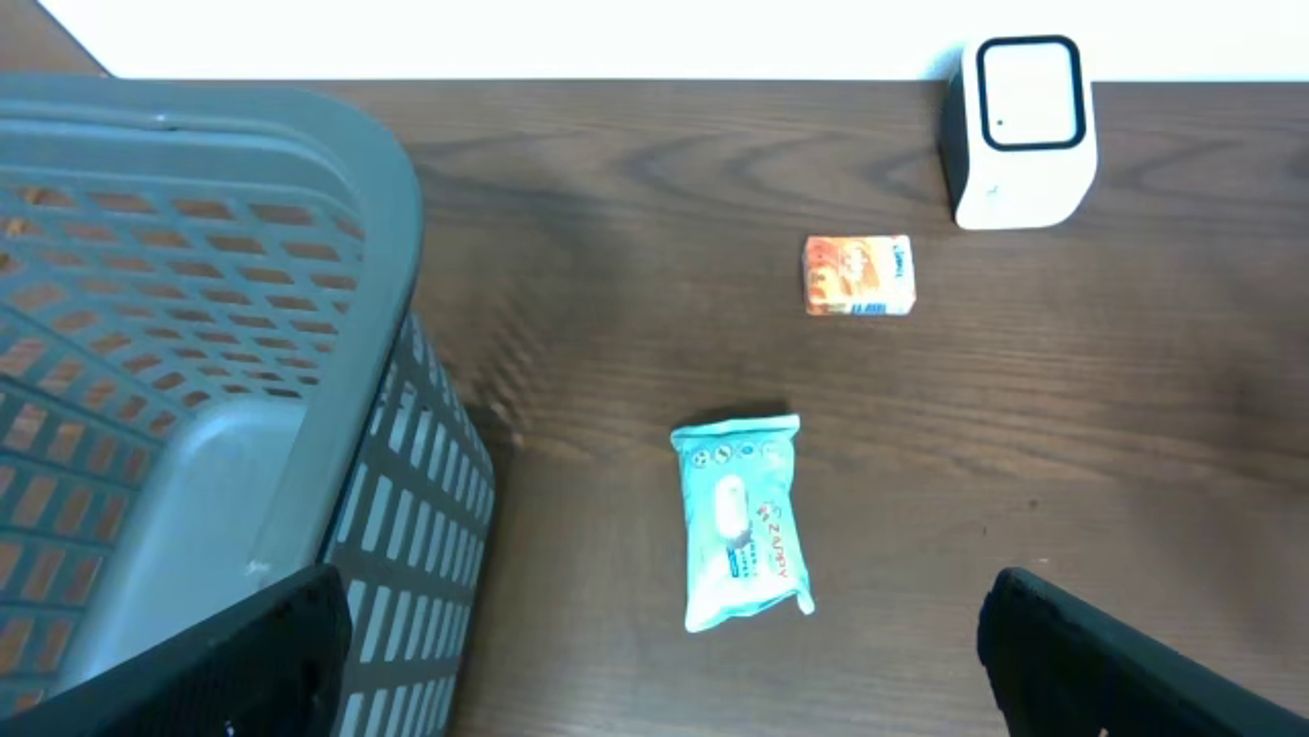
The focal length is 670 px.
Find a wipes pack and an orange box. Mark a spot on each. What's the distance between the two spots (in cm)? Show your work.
Wipes pack: at (747, 572), depth ≈ 39.3 cm
Orange box: at (855, 265), depth ≈ 47.7 cm
Gap in the image plane ≈ 21.4 cm
Depth gap = 47.7 − 39.3 = 8.4 cm
Straight-line distance = √(gap in the image plane² + depth gap²) = √(21.4² + 8.4²) = 23.0 cm
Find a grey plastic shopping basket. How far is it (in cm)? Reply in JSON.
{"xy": [242, 443], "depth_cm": 45.9}
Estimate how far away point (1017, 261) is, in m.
0.502
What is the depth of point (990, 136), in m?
0.466
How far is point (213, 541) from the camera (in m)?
0.434
